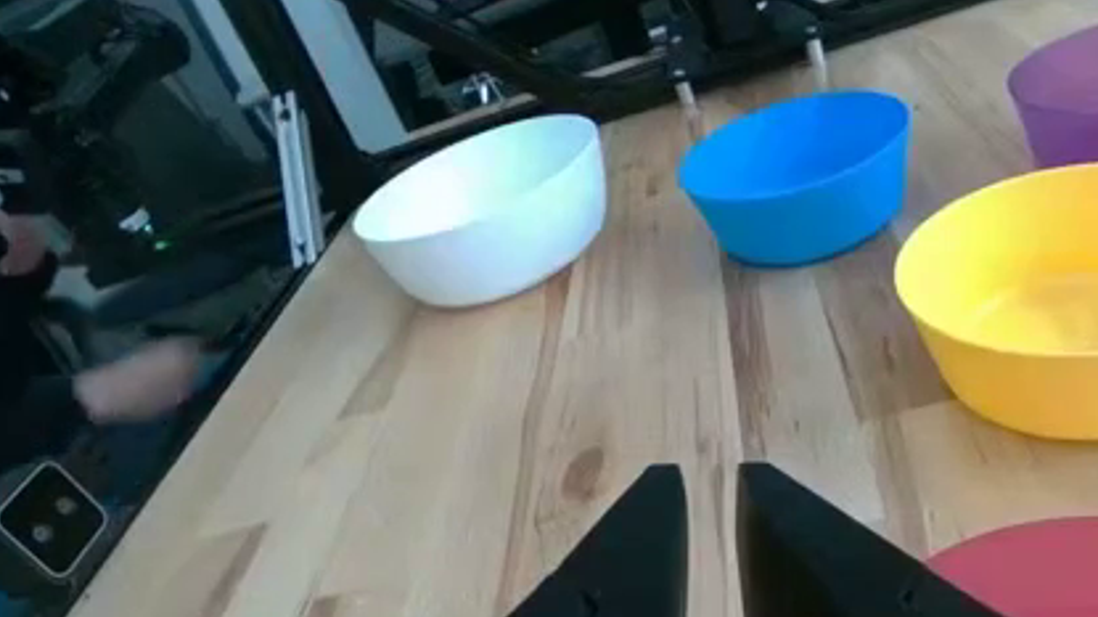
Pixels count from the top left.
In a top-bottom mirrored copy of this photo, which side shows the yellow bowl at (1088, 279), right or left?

Right.

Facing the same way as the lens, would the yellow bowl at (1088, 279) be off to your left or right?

Right.

